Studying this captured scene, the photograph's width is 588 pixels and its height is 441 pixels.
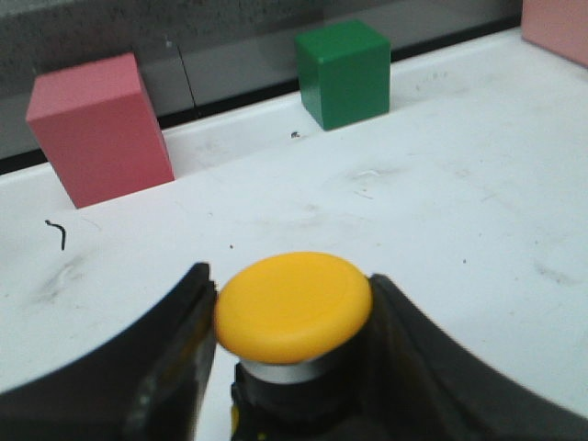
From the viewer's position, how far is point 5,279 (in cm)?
22.8

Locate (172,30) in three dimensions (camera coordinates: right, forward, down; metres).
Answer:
(-0.079, 0.293, -0.110)

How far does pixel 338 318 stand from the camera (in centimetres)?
9.8

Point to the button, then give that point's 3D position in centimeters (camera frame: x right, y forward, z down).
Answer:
(292, 308), at (0.0, 10.0, 2.4)

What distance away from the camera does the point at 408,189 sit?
24.5 cm

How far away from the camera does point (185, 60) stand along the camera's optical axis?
31.0 cm

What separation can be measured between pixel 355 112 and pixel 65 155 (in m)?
0.175

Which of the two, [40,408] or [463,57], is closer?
[40,408]

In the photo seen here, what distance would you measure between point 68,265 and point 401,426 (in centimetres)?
19.7

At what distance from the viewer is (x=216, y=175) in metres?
0.276

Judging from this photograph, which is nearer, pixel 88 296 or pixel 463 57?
pixel 88 296

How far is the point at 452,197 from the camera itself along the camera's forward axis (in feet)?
0.772

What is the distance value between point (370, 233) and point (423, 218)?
0.092ft

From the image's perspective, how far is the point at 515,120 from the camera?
11.18 inches

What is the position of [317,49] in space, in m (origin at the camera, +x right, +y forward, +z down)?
(0.014, 0.286, -0.095)

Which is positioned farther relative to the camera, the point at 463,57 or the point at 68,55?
the point at 463,57

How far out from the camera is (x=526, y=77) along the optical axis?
1.059 feet

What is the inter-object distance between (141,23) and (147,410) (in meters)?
0.271
